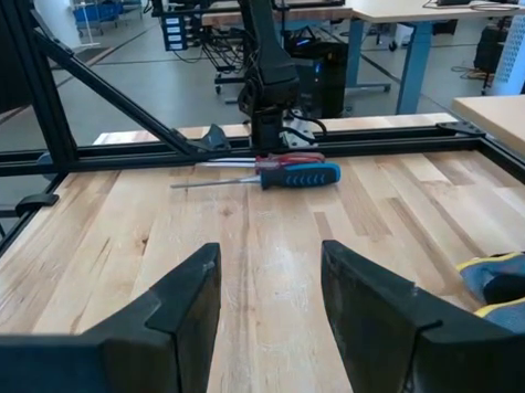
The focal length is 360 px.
> What's the range from the camera to the blue screwdriver at (310, 174)?
Around 53.3 centimetres.
> how much do we shift the wrist sideways to center the fingers on the blue screwdriver at (310, 174)
Right by 9.9 centimetres.
